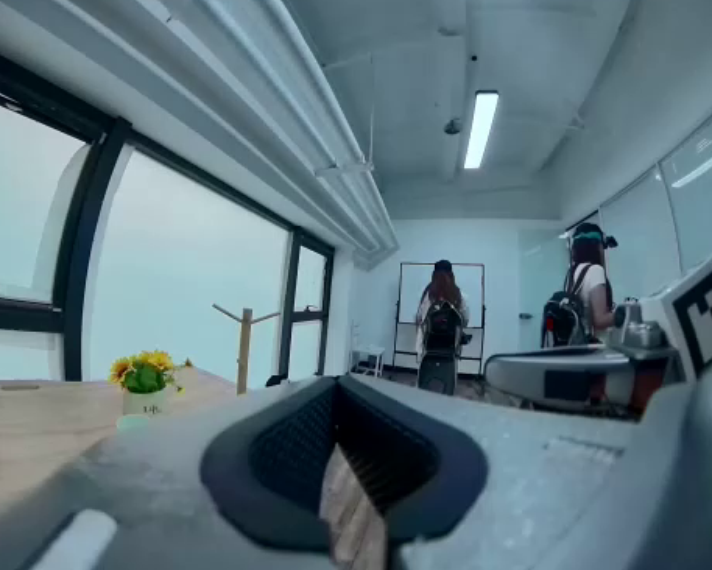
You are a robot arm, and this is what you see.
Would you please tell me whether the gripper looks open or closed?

The gripper looks closed or nearly so, as its dark fingers appear to meet at their far ends.

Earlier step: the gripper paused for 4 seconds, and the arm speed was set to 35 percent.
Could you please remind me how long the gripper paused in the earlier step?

The gripper paused for 4 seconds.

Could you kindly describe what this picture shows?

Beyond a gripper's dark fingers, the picture shows a white room with dark-framed windows on the left, yellow flowers in a white pot, a wooden stand, a whiteboard at the back and two long-haired people wearing backpacks.

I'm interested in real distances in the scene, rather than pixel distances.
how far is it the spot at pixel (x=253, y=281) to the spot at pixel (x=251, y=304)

~0.6 feet

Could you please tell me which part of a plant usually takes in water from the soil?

The roots usually take in water from the soil.

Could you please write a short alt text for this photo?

A wide-angle gripper view of a bright room with large windows, a pot of yellow flowers and two people wearing backpacks.

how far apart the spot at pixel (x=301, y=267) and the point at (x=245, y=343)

~6.6 feet

